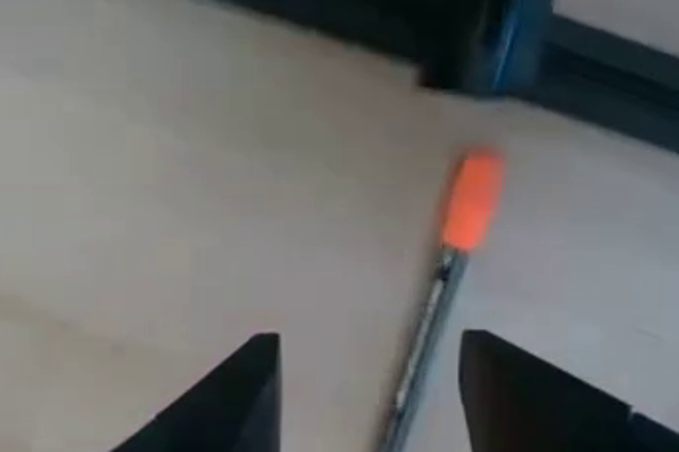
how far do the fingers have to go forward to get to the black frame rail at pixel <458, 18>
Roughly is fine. Something like 4 centimeters.
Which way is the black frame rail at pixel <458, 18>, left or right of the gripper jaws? Right for the black frame rail at pixel <458, 18>.
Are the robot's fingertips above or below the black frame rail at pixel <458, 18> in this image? In the image, the robot's fingertips are below the black frame rail at pixel <458, 18>.
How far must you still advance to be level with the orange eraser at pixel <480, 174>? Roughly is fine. That'd be 6 centimeters.
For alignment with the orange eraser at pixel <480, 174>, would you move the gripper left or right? Right, no doubt.
